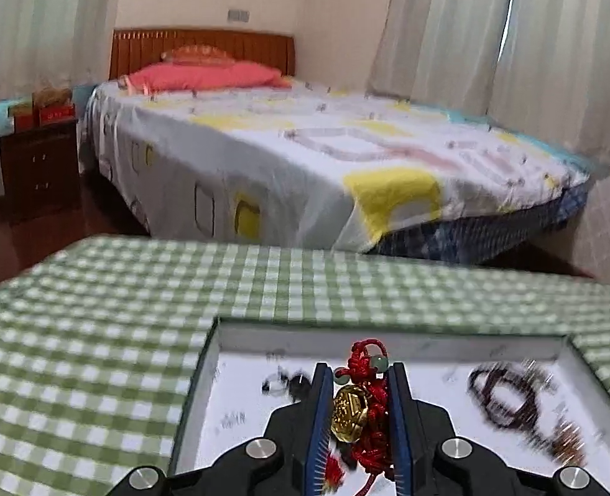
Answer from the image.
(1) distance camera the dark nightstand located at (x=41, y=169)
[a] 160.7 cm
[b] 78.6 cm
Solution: [a] 160.7 cm
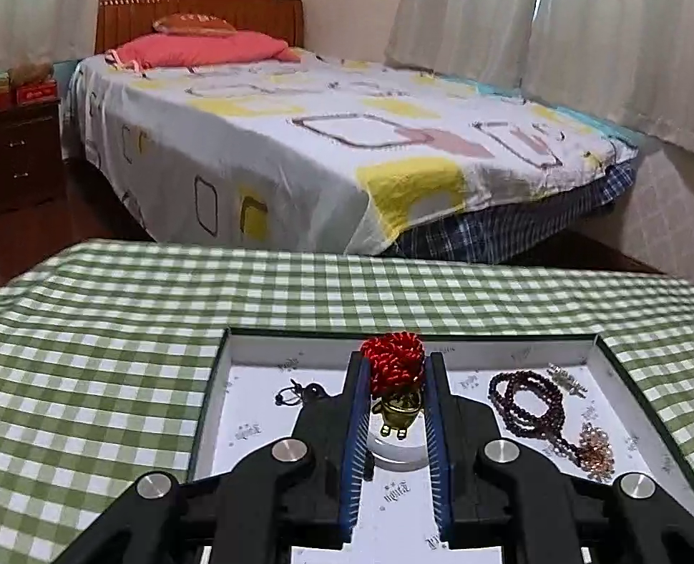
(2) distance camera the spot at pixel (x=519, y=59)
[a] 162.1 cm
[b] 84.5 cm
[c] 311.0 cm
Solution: [a] 162.1 cm
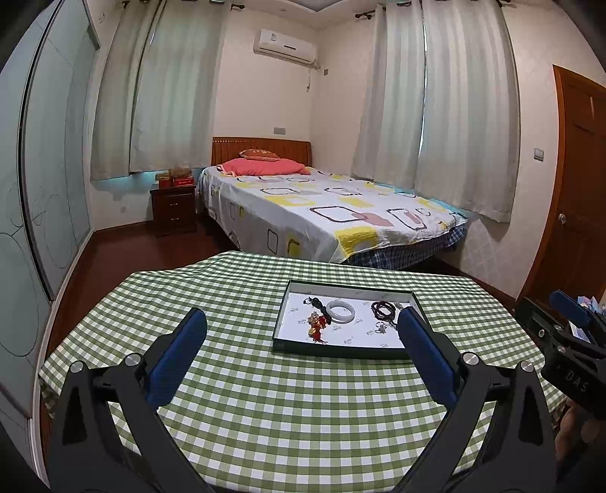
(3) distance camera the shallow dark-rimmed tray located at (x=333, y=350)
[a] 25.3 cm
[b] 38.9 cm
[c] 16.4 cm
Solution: [b] 38.9 cm
